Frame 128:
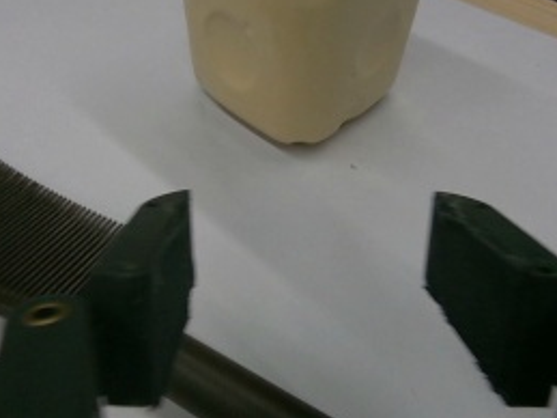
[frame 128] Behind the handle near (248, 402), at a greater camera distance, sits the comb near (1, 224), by 1.8 inches.
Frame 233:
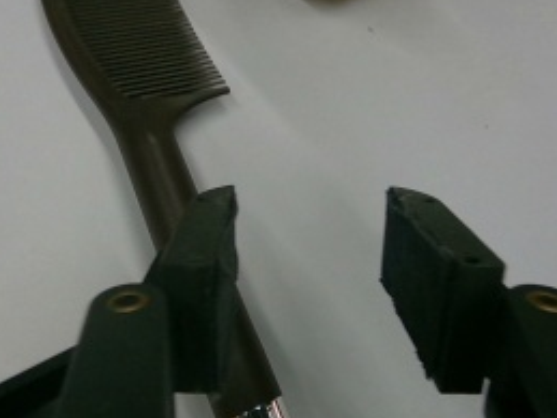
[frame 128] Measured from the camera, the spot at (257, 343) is 6.2 inches away.
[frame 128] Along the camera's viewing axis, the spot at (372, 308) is 6.5 inches out.
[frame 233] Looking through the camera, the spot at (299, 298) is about 6.0 inches away.
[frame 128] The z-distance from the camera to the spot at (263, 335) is 6.3 inches.
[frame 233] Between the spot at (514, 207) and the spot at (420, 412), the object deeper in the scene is the spot at (514, 207).
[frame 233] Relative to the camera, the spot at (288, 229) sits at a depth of 6.4 inches.
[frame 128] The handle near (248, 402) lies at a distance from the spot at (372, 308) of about 2.3 inches.
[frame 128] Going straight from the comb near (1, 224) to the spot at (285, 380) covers 4.7 inches.
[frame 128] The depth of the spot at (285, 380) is 5.9 inches.
